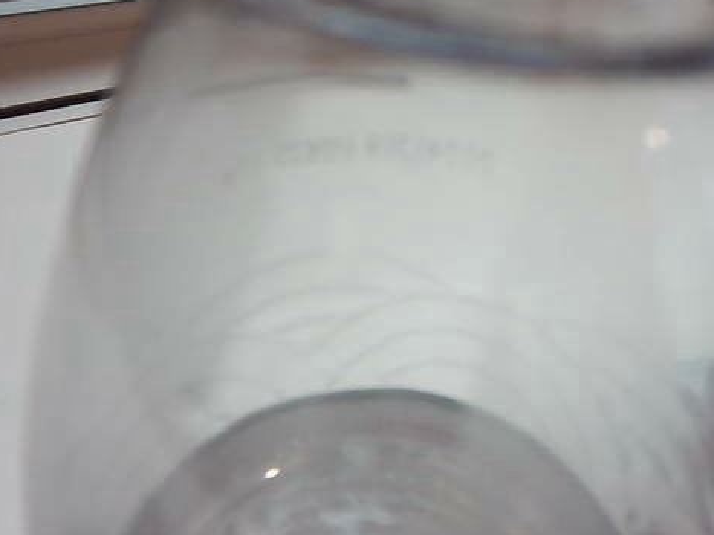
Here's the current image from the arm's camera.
proximity winner the surface at x=45, y=3 vs the surface at x=314, y=147:
The surface at x=314, y=147
the surface at x=6, y=373 camera distance:
10.5 in
farther target (the surface at x=402, y=285, the surface at x=344, y=11):
The surface at x=344, y=11
